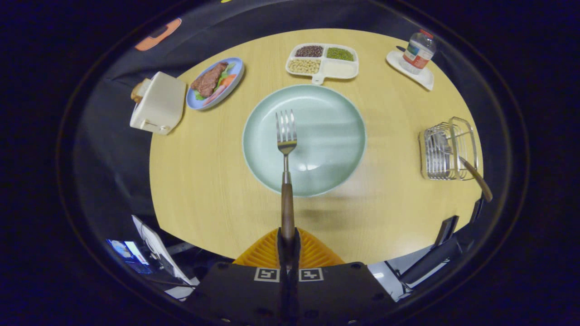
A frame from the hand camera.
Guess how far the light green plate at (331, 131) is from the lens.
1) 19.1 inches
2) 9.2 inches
2
